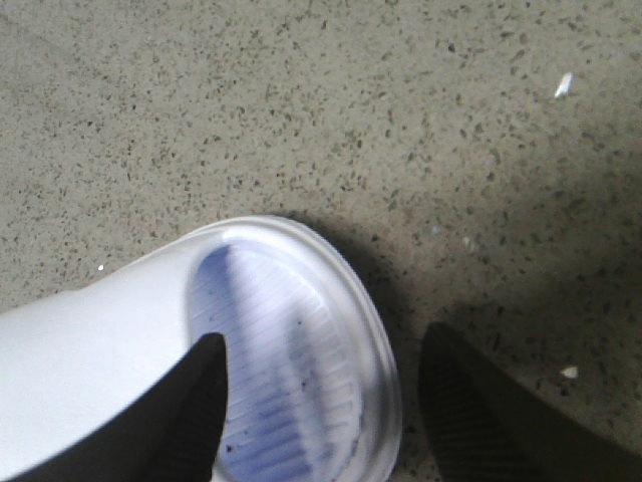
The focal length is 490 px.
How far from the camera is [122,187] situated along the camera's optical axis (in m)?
0.224

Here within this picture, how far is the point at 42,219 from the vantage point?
249 mm

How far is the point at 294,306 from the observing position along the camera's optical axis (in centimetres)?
14.6

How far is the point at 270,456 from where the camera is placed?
0.438ft

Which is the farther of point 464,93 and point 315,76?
point 315,76

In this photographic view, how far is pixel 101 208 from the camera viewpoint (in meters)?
0.229

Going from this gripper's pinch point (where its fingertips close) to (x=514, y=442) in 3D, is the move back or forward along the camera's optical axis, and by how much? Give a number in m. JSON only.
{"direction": "back", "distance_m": 0.049}

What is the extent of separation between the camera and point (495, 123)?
0.147 meters

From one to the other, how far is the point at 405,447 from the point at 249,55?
158 millimetres

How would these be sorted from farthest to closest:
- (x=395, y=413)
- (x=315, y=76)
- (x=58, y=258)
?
(x=58, y=258) > (x=315, y=76) > (x=395, y=413)

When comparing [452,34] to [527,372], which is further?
[452,34]

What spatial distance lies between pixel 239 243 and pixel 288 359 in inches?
1.55

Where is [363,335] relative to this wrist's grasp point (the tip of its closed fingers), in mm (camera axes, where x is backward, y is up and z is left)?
(-8, 5, -9)

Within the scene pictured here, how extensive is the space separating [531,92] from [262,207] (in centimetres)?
9.7

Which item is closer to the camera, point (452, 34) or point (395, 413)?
point (395, 413)

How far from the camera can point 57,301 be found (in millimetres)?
162

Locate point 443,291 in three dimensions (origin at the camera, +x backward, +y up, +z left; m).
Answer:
(-0.144, -0.018, -0.035)

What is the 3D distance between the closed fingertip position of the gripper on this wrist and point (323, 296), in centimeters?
2.2

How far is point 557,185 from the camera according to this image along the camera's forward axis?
135 millimetres

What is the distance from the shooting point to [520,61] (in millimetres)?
148

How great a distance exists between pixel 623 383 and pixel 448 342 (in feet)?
0.167

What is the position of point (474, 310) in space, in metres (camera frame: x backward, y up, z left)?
(-0.138, -0.023, -0.042)

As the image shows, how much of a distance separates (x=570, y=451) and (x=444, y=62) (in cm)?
12.6

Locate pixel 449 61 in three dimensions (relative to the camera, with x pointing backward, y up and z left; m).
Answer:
(-0.159, 0.054, -0.040)

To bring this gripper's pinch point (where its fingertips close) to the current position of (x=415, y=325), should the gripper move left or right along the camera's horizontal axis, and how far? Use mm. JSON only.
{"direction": "right", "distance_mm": 26}

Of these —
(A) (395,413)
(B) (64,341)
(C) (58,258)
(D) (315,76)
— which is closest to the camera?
(A) (395,413)
